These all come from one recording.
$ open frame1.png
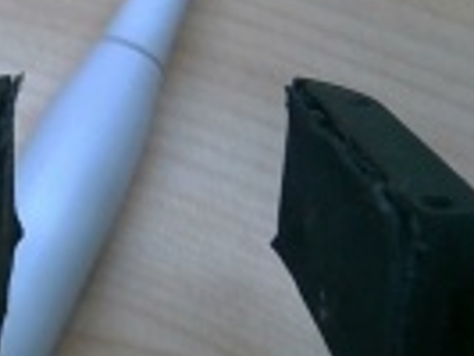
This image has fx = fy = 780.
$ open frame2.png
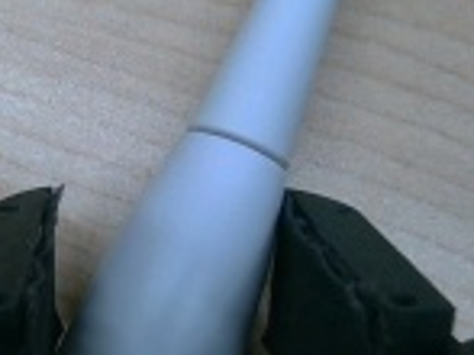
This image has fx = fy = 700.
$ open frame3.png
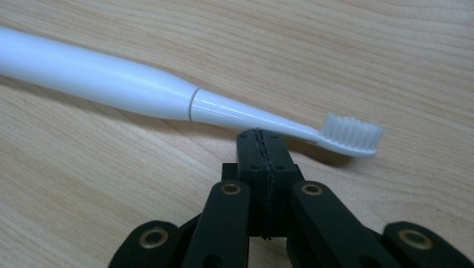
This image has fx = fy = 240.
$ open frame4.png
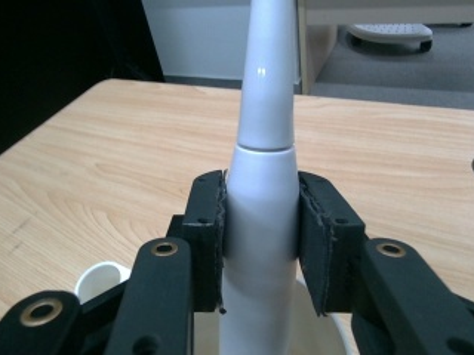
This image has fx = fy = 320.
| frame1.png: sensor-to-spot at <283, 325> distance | 17cm. |
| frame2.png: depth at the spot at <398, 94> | 12cm. |
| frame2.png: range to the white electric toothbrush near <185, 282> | 8cm. |
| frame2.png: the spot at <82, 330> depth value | 8cm. |
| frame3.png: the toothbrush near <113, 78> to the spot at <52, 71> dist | 3cm. |
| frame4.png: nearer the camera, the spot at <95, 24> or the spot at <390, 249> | The spot at <390, 249>. |
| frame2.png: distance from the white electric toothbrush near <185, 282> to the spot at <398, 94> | 6cm. |
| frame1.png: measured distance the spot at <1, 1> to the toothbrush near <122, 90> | 5cm. |
